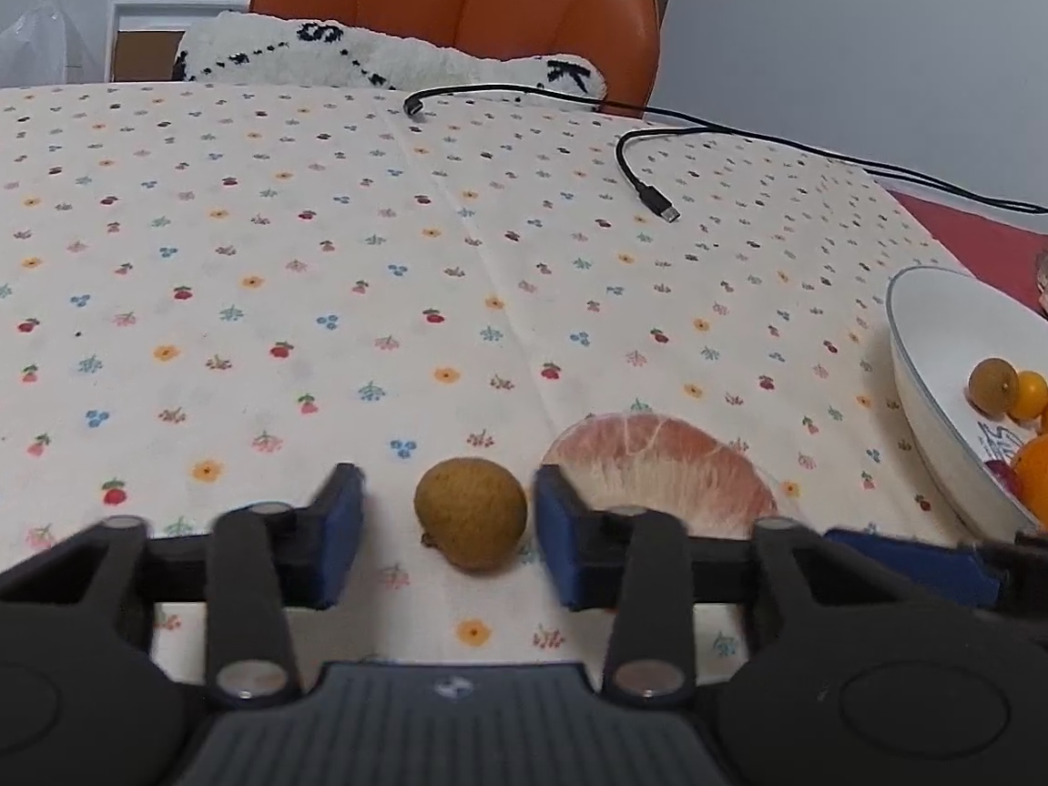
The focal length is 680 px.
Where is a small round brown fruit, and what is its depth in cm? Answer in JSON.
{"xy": [471, 506], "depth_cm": 15.3}
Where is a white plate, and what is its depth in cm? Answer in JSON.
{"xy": [951, 321], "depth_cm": 27.2}
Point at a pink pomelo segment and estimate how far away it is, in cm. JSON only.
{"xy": [653, 461], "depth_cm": 17.7}
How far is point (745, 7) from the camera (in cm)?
129.4
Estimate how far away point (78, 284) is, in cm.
21.7
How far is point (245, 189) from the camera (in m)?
0.289
